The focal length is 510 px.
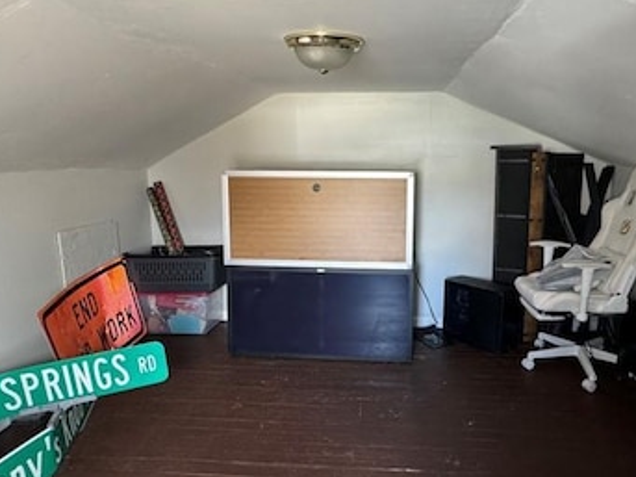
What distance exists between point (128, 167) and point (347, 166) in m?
1.55

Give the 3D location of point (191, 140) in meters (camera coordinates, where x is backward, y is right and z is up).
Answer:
(-3.90, -0.90, 0.73)

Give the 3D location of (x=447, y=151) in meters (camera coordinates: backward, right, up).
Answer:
(-3.64, 0.97, 0.64)

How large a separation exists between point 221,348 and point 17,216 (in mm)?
1478

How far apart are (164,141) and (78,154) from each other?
2.28 ft

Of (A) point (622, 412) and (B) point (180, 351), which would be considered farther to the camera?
(B) point (180, 351)

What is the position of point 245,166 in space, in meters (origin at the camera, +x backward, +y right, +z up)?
(-3.91, -0.51, 0.55)

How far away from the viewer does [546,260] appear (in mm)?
3164

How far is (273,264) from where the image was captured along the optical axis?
132 inches

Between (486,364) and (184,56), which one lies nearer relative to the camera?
(184,56)

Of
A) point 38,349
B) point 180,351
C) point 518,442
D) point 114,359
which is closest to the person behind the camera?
point 114,359

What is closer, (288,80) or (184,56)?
(184,56)

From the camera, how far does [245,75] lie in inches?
106

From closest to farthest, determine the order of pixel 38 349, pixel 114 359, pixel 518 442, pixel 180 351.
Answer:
pixel 114 359 → pixel 518 442 → pixel 38 349 → pixel 180 351

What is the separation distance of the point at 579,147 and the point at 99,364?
3.08 m

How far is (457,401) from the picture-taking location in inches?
109

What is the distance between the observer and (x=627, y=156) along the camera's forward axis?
2.79 metres

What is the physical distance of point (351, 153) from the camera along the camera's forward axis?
3761 millimetres

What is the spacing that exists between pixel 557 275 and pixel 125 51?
8.36ft

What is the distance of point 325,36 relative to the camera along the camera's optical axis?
1785 mm

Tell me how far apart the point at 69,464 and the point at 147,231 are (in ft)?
6.51

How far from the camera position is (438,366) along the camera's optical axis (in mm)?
3205

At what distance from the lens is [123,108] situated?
2560 millimetres
